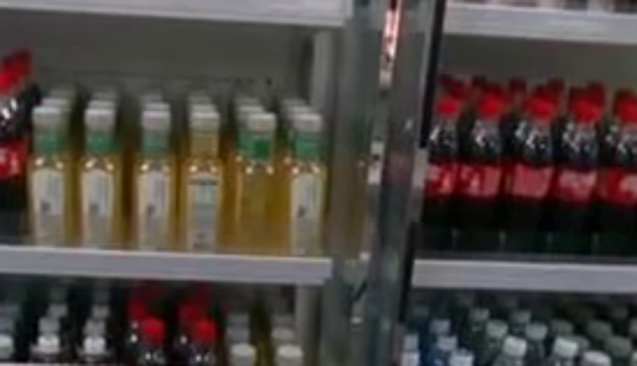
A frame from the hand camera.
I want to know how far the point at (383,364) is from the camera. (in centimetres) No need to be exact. 105cm
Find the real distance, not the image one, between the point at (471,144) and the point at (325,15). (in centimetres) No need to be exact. 29cm
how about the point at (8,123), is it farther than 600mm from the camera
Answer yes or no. yes
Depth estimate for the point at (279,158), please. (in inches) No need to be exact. 45in
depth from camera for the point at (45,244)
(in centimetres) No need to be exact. 105cm
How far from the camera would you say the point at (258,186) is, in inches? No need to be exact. 44in
